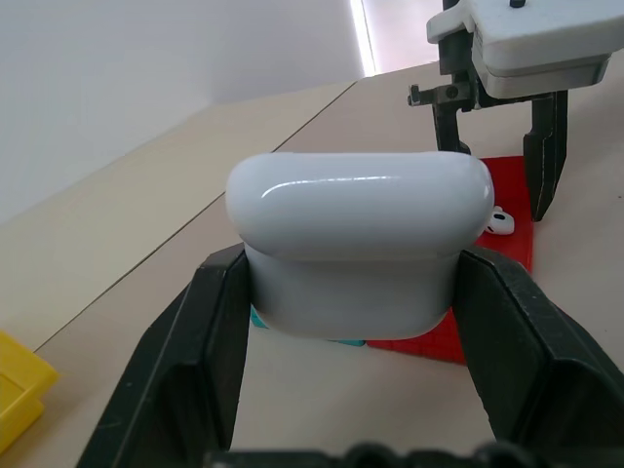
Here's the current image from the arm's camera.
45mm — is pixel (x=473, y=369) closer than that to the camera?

no

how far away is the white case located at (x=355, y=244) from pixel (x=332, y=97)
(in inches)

24.2in

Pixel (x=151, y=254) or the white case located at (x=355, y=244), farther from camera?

pixel (x=151, y=254)

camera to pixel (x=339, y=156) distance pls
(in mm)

78mm

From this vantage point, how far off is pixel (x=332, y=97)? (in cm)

64.2cm

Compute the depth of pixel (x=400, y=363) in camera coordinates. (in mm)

172mm

